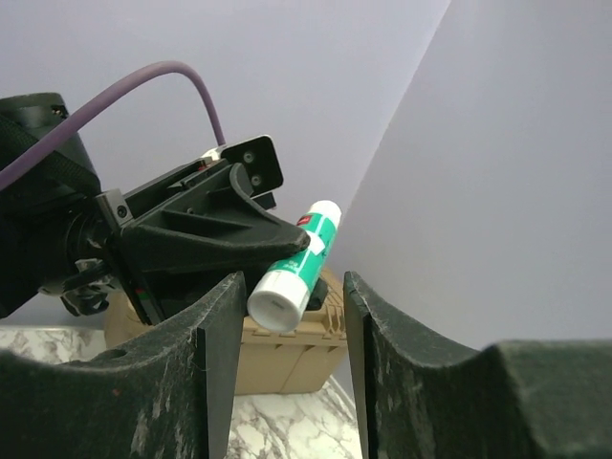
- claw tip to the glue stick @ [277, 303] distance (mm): 22
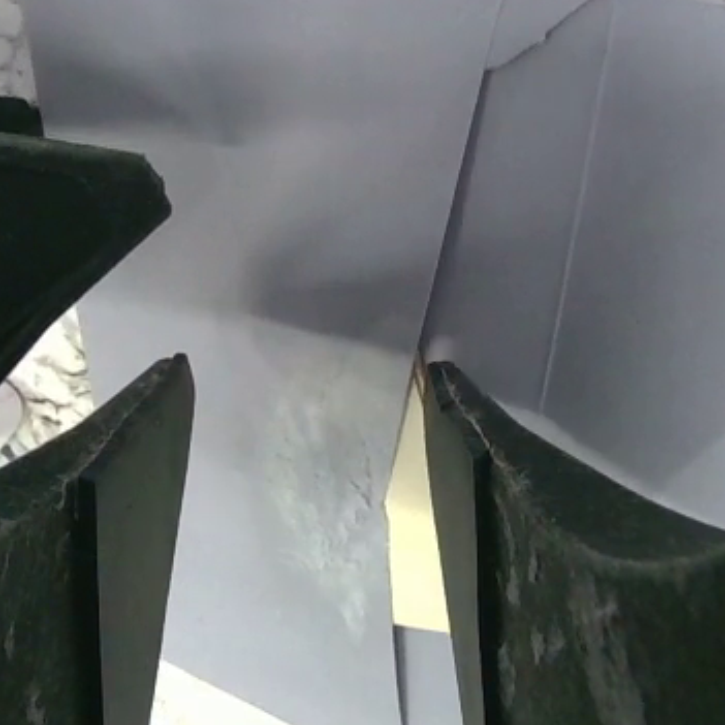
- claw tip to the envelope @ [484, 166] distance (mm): 50
